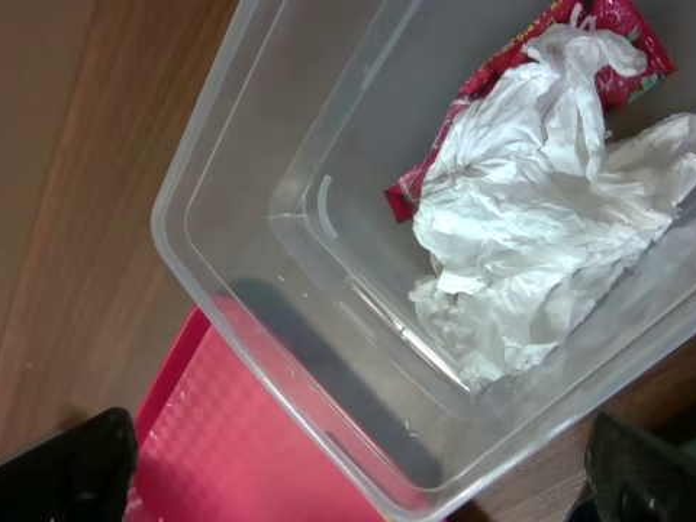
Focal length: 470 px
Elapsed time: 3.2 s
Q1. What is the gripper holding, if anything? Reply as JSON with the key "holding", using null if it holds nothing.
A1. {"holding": null}

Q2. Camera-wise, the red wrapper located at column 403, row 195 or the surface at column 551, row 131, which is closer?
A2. The surface at column 551, row 131 is nearer the lens.

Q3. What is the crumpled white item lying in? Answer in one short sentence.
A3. It is lying in the clear plastic container.

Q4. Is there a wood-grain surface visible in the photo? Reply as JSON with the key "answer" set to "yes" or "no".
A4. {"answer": "yes"}

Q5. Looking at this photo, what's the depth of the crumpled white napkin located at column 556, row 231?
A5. I'd say 190 millimetres.

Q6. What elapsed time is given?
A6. 3.2 s

